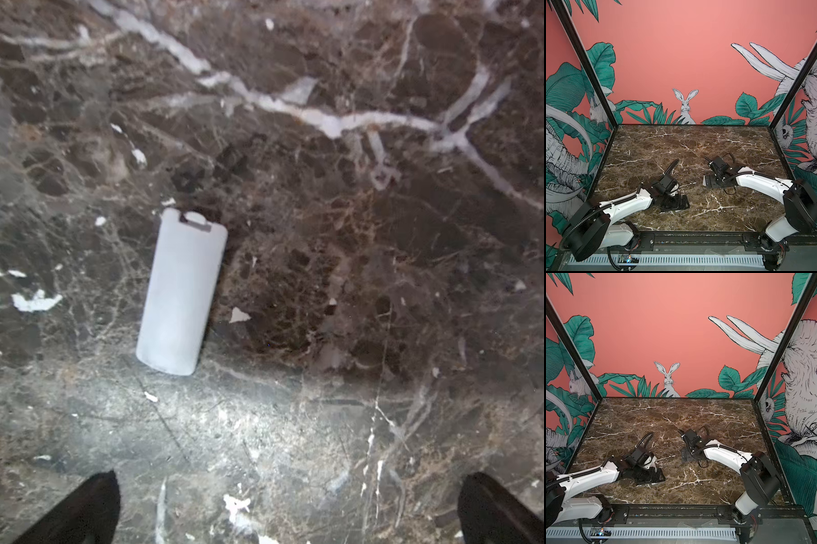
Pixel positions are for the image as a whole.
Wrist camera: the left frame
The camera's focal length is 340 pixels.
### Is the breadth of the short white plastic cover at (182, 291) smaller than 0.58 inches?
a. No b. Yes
a

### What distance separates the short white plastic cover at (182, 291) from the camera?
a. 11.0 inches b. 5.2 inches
b

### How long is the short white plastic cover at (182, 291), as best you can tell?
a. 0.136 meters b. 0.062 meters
b

